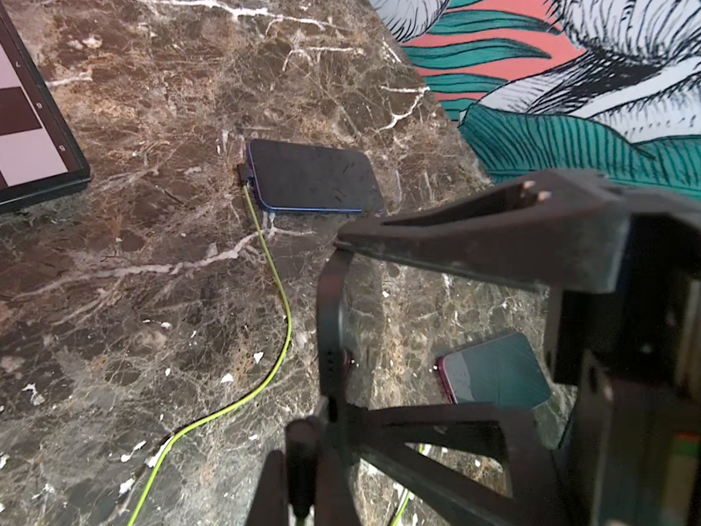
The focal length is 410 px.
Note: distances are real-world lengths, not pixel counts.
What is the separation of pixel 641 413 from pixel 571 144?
59.1 cm

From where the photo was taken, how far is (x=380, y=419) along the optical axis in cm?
17.2

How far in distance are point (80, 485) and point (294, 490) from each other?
191mm

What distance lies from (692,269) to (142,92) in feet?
1.18

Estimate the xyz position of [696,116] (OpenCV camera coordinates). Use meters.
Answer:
(0.406, -0.165, 0.530)

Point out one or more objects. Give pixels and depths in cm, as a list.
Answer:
- dark plug [298, 485]: 8.7 cm
- plugged-in phone [312, 178]: 39.2 cm

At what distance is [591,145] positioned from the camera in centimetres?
60.2

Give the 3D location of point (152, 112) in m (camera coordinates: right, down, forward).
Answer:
(-0.167, -0.119, 0.318)

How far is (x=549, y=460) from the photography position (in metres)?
0.16

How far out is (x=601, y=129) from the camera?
1.930 ft

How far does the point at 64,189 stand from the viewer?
241mm

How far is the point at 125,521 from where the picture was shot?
0.707ft

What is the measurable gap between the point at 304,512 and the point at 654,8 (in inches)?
25.62

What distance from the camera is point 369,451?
157 millimetres

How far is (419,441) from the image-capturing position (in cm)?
17.5

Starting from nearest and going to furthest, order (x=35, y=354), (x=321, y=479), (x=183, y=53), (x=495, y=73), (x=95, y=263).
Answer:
(x=321, y=479)
(x=35, y=354)
(x=95, y=263)
(x=183, y=53)
(x=495, y=73)

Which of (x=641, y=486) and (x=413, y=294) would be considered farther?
(x=413, y=294)

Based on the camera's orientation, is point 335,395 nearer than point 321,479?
No
